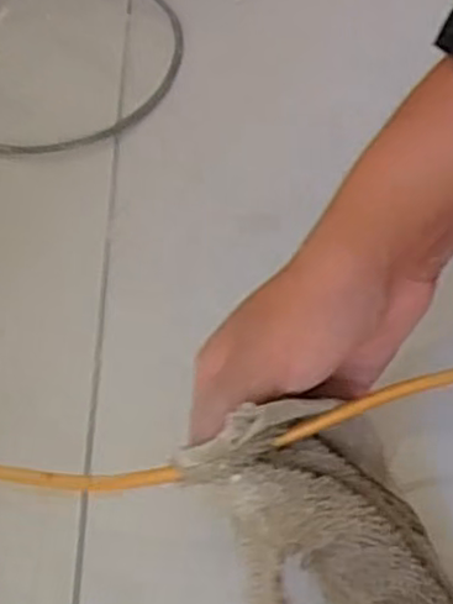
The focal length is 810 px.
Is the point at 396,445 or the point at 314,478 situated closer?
the point at 314,478

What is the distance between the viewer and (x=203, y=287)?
0.469 m

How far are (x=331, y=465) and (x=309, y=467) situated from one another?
0.039 feet

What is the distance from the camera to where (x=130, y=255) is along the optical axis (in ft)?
1.585

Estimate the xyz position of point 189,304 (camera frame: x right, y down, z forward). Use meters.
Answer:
(-0.020, 0.001, 0.468)

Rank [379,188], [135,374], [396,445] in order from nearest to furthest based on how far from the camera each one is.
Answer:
[379,188] < [396,445] < [135,374]

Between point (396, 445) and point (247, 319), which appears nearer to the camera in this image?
point (247, 319)

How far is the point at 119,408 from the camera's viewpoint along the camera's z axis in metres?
0.460

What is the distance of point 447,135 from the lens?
27.8cm

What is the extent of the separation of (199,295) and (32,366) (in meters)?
0.104

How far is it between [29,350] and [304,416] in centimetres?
22.7

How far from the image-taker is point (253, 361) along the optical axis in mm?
296

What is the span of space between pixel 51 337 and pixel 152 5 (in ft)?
0.783

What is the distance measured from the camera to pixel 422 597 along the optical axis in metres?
0.345

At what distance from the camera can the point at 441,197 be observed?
0.935ft

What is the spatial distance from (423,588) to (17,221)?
1.043 feet

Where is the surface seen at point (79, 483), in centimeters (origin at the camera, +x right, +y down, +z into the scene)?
(-5.8, 7.4, 34.2)

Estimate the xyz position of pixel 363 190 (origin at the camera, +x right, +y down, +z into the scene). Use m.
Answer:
(0.051, -0.041, 0.295)

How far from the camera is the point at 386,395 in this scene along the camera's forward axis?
318 mm

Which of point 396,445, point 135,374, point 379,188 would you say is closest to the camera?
point 379,188

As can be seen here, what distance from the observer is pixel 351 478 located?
1.061 feet

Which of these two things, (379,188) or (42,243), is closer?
(379,188)

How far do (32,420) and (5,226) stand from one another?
120mm
